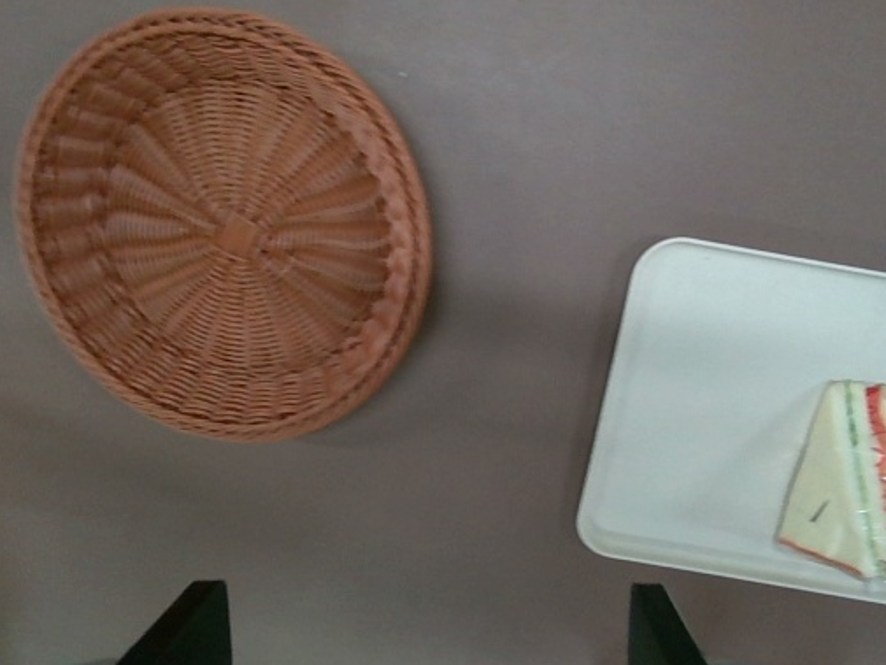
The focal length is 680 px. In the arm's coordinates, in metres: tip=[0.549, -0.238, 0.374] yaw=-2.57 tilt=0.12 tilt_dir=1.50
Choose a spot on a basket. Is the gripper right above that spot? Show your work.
Basket: at (221, 200)
Spot straight below the gripper: (502, 313)
Error right in the image ≈ -0.203 m
Error up in the image ≈ 0.087 m
Image right, in the arm's axes = (cos(yaw), sin(yaw)) = (cos(-2.57), sin(-2.57)) = (-0.841, -0.541)
Image up, in the arm's axes = (-sin(yaw), cos(yaw)) = (0.541, -0.841)
Move = error right × image right + error up × image up = -0.203 × (-0.841, -0.541) + 0.087 × (0.541, -0.841) = (0.218, 0.037) m
Target = tip + move = (0.549, -0.238) + (0.218, 0.037) = (0.767, -0.201) m
Length of the move = √(0.218² + 0.037²) = 0.221 m
Lined up (within 0.02 m)? 0.221 ≥ 0.02, so no
